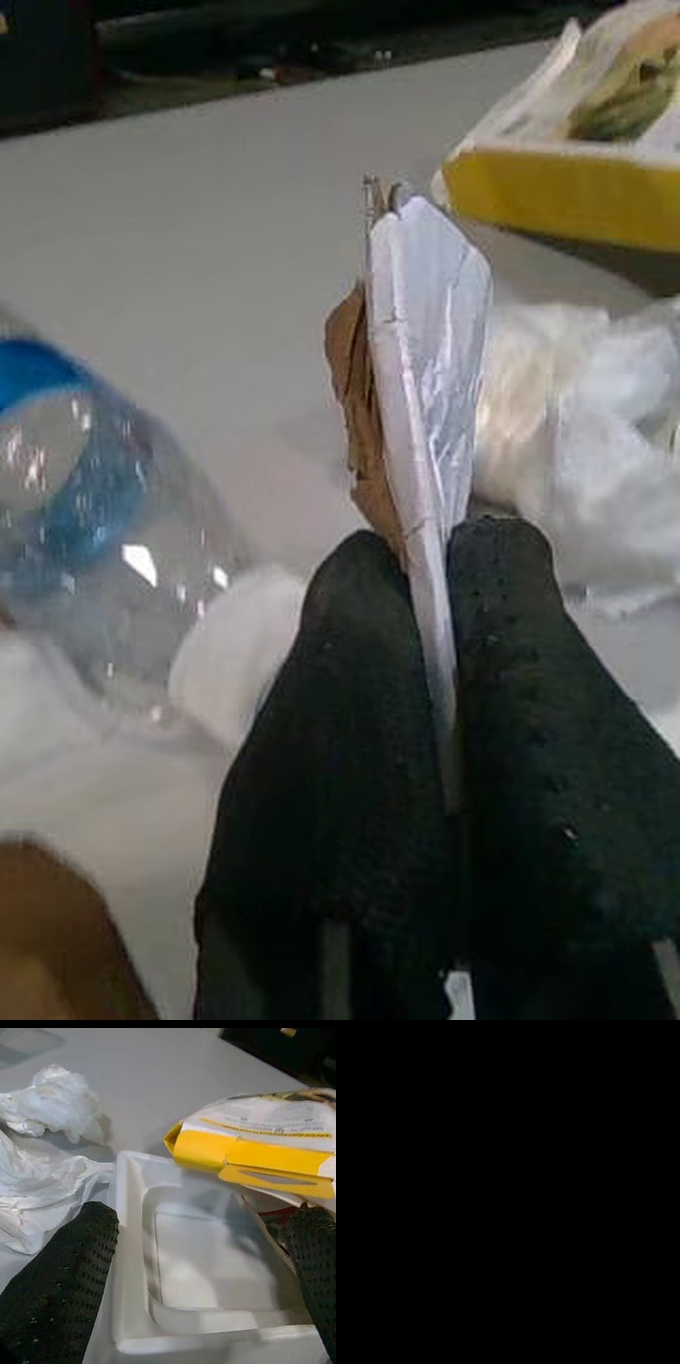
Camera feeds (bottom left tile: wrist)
The distance separating pixel (123, 1208) and the white foam tray at (200, 1273) is roughly 2 inches.
The range from the camera to the white foam tray at (200, 1273) is 6 inches.
In this image, the depth of pixel (121, 1180) is roughly 5 inches.
Between pixel (248, 1214) and pixel (212, 1281), the one more in the foreground is pixel (212, 1281).
